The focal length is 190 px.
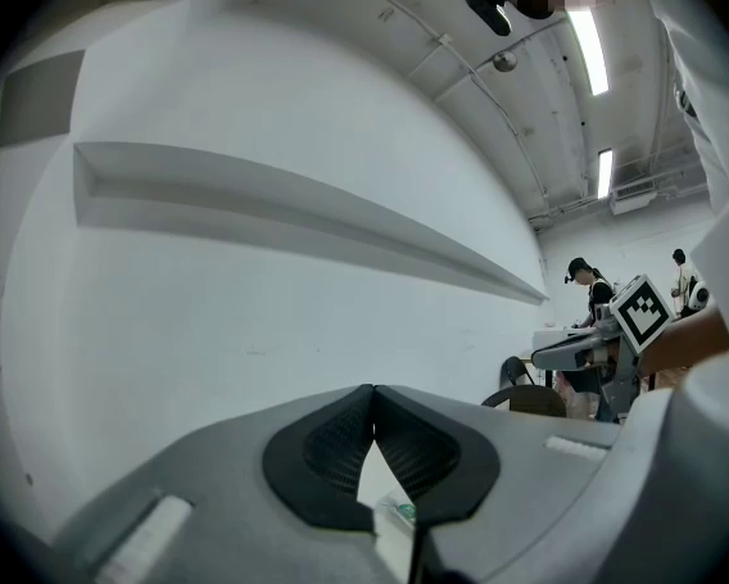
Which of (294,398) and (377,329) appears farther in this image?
(377,329)

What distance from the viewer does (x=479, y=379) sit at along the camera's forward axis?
41.96 inches

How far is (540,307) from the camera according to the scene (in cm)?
285.6

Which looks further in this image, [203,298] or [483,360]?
[483,360]

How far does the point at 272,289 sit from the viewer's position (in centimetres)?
52.5

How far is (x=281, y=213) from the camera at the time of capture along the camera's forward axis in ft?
1.885

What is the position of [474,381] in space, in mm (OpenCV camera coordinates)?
(669, 556, 1023)

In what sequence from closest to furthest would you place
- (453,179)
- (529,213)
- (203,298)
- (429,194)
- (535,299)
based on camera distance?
(203,298) → (429,194) → (453,179) → (535,299) → (529,213)

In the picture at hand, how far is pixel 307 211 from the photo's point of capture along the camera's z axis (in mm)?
618

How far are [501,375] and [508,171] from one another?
2.681m

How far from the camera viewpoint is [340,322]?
0.622 m

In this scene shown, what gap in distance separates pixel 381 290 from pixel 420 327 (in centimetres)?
25.7

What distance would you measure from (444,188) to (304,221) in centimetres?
75.3

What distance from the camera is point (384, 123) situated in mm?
732

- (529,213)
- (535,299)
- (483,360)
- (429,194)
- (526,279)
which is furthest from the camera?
(529,213)

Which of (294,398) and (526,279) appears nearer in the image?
(294,398)

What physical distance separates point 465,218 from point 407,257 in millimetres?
454

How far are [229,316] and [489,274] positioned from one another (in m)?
1.643

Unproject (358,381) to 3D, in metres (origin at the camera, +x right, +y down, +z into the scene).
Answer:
(-0.021, 0.302, 0.616)

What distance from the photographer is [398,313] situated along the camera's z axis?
77.1 centimetres

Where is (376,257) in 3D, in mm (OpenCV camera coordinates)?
(48, -139, 762)

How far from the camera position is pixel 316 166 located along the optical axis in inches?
18.95

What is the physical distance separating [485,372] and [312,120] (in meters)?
1.624
